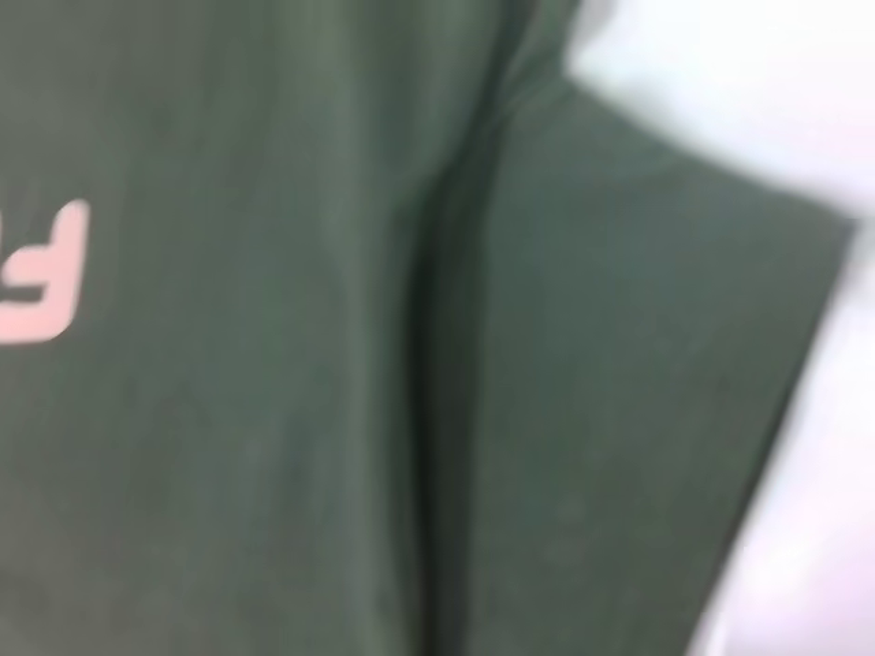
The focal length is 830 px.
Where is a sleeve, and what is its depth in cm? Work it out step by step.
Location: (626, 294)
Endpoints: (428, 298), (774, 434)
Size in pixels = √((774 − 428)² + (434 − 298)²) = 372 px
Real size ≈ 10.1 cm
Depth = focal length × real size ÷ size in pixels = 830 × 10.1 ÷ 372 = 22.5 cm
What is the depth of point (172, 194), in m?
0.277
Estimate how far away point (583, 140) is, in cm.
24.2
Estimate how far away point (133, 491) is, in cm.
25.6
